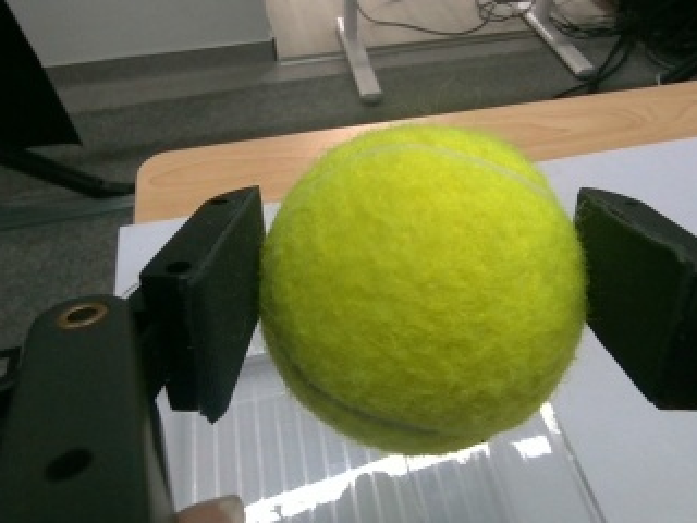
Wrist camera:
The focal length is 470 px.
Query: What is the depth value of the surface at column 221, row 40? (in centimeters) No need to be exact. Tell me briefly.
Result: 162 cm, roughly.
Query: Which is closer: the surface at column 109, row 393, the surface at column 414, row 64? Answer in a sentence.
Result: The surface at column 109, row 393 sits closer.
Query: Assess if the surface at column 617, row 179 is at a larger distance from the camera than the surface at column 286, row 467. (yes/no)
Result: yes
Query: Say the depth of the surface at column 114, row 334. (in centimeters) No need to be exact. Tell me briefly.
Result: Roughly 7 cm.
